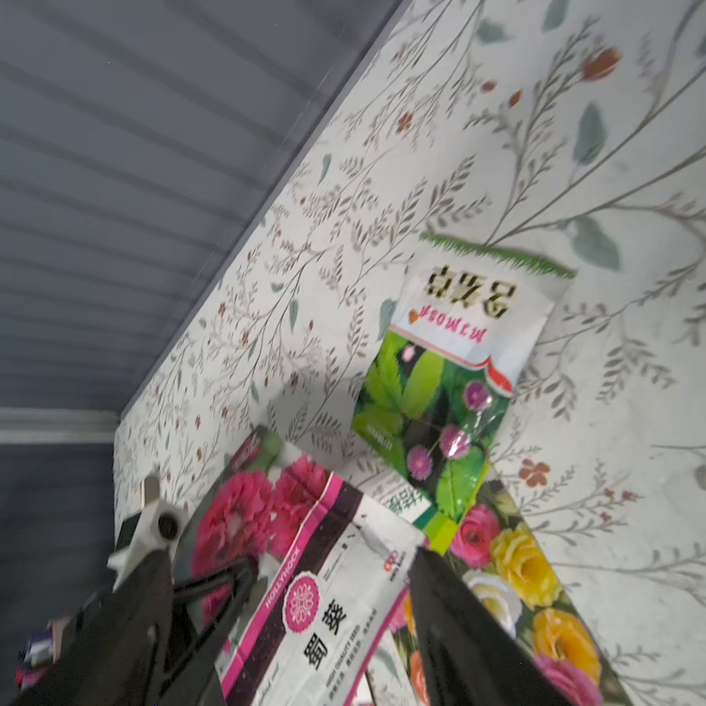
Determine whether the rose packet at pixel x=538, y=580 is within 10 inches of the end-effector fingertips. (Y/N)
Y.
